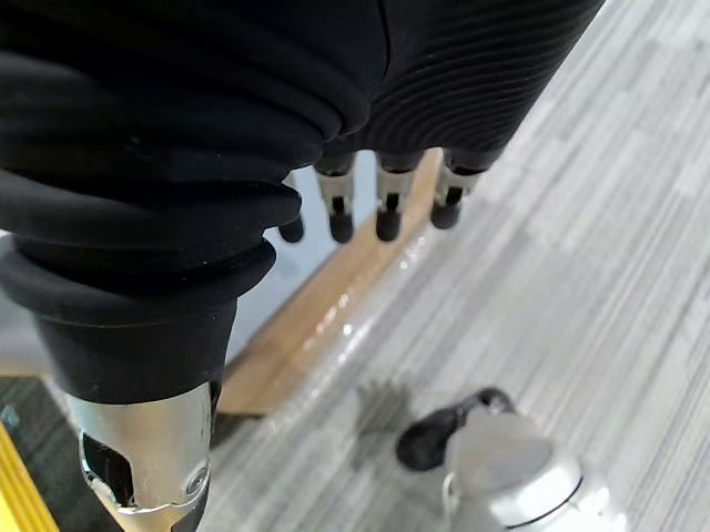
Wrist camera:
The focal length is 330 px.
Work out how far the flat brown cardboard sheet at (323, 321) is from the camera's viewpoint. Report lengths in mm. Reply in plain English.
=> The flat brown cardboard sheet at (323, 321) sits about 575 mm away.
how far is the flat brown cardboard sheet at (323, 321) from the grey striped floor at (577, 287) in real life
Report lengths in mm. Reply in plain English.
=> I get 437 mm.
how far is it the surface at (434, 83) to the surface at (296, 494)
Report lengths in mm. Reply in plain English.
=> About 620 mm apart.
